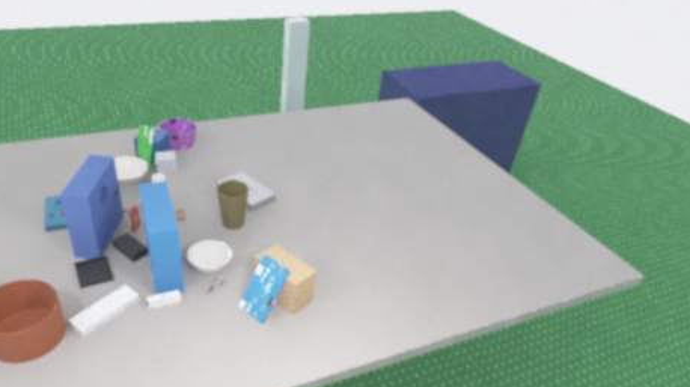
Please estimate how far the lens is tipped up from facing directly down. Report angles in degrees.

58

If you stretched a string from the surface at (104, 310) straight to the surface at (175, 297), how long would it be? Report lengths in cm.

13.6

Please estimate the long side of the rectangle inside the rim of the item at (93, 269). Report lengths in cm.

7.1

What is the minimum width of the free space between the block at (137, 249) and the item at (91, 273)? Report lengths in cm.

3.2

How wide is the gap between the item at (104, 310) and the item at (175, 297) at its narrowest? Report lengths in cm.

2.4

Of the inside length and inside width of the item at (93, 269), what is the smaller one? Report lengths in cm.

6.3

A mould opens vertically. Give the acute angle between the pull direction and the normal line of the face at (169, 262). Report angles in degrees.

90

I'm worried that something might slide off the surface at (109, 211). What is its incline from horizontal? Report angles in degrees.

89

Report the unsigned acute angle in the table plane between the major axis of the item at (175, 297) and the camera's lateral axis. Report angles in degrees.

26

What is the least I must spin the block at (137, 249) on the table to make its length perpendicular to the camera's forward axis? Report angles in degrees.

37

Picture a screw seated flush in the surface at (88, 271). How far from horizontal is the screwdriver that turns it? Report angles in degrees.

89

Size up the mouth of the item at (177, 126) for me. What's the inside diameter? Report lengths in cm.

10.3

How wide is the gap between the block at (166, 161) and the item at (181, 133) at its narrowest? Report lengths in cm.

7.4

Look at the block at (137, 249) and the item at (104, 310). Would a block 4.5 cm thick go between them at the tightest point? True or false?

True

